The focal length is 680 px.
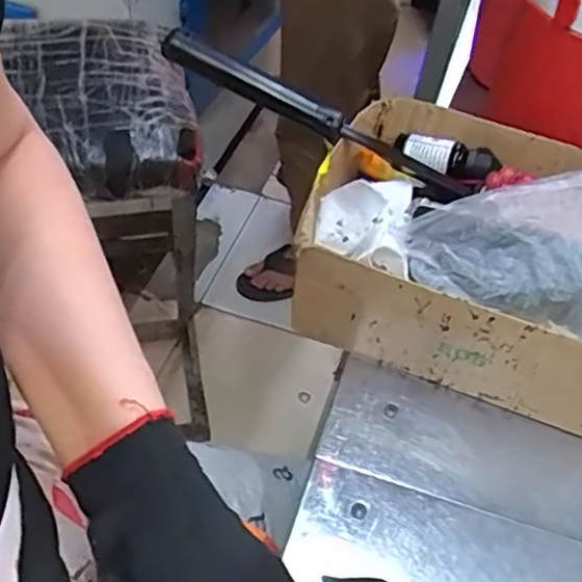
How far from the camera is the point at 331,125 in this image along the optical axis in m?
0.534

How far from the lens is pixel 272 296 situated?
144.7 centimetres

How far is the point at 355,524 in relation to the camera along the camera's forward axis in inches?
17.60

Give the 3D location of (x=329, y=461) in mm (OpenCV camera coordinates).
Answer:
(27, 120, 472)

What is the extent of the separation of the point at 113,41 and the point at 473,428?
63.6 cm

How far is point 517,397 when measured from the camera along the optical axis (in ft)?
1.596

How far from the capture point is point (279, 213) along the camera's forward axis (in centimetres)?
163.2

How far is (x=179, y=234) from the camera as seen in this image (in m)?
0.902

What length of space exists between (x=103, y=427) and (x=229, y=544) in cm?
7.3

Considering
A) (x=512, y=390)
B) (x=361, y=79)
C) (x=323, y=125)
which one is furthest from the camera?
(x=361, y=79)

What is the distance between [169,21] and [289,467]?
31.90 inches

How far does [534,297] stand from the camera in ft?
1.535

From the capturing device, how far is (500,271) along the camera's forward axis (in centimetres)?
46.7

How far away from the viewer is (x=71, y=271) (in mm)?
328

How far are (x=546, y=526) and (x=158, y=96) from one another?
60.2 cm

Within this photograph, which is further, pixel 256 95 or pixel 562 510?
pixel 256 95

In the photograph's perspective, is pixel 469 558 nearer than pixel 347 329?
Yes

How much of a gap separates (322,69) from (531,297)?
813 mm

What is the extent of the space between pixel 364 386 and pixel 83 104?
0.474 m

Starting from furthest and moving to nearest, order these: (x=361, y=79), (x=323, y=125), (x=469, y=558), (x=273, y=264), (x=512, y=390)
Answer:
1. (x=273, y=264)
2. (x=361, y=79)
3. (x=323, y=125)
4. (x=512, y=390)
5. (x=469, y=558)

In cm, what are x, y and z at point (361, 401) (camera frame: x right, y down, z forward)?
(5.3, 8.3, 50.7)

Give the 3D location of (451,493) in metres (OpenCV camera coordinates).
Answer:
(0.111, 0.139, 0.462)

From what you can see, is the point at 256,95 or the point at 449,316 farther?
the point at 256,95
